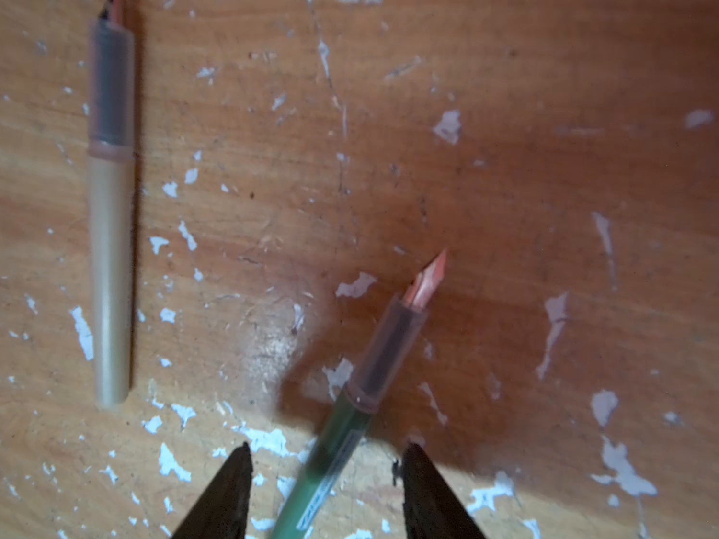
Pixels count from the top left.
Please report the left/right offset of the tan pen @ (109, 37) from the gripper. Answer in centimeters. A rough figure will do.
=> left by 6 centimeters
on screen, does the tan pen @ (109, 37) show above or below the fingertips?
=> above
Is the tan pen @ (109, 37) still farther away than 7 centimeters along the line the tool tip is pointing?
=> no
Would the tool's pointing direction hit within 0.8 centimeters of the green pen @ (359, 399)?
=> no
